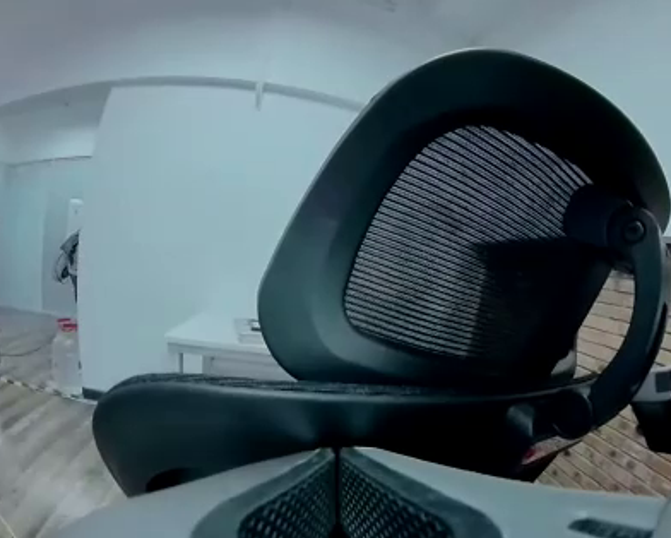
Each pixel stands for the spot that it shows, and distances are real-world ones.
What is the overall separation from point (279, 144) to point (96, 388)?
212.0 cm

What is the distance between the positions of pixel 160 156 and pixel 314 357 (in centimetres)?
183.9

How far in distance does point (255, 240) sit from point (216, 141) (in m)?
0.675

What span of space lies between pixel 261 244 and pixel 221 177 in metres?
0.478

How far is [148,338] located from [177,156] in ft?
3.837

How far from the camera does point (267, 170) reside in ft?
5.095

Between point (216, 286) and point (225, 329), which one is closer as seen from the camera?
point (225, 329)

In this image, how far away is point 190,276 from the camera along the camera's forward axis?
1.480m

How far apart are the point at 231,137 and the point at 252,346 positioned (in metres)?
1.287

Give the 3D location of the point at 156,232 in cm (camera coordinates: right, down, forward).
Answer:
(-109.5, -26.7, 143.3)

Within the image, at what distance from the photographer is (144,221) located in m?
1.416

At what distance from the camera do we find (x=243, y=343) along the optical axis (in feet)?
3.172

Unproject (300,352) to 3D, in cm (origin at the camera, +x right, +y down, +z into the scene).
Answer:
(-2.1, 4.9, 14.7)

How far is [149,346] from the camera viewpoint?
1428mm

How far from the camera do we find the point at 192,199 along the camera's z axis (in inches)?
57.94

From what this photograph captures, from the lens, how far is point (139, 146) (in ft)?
4.565

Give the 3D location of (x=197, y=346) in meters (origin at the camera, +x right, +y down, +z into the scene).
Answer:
(-0.547, 0.291, 0.910)

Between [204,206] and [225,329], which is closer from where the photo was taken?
[225,329]

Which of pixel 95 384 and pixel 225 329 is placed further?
pixel 95 384

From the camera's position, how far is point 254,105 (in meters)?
1.522

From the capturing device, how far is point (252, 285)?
61.08 inches
